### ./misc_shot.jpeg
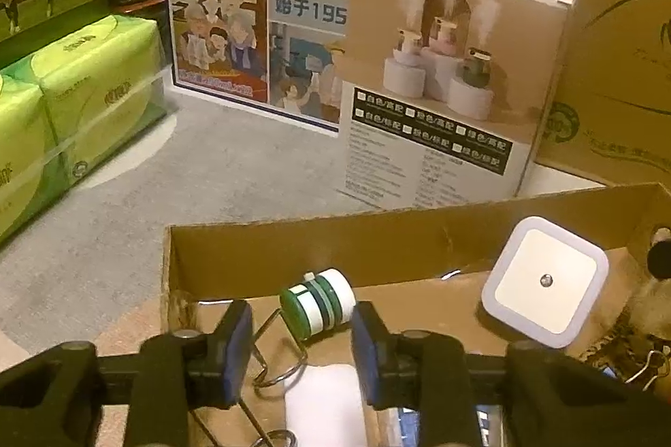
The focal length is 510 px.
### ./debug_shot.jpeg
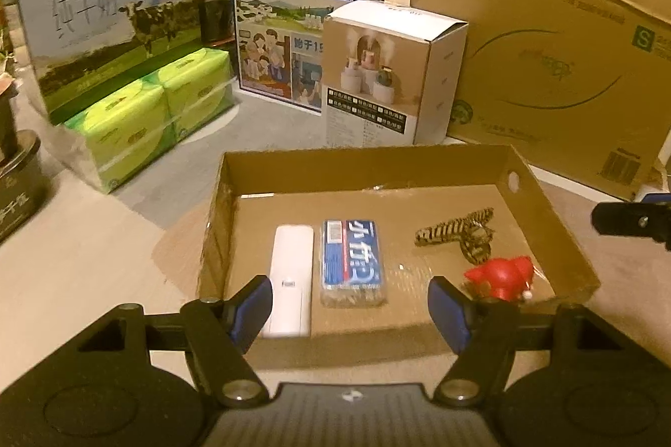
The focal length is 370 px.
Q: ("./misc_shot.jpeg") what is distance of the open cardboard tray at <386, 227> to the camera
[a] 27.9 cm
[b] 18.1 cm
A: a
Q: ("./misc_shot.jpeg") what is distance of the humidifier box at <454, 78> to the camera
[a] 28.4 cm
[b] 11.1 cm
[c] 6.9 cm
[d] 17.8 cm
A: a
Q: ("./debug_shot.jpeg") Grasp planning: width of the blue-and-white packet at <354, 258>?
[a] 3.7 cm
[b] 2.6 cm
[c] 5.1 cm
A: c
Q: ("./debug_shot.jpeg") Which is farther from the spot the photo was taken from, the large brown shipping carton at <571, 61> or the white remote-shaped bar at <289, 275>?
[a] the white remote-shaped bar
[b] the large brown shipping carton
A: b
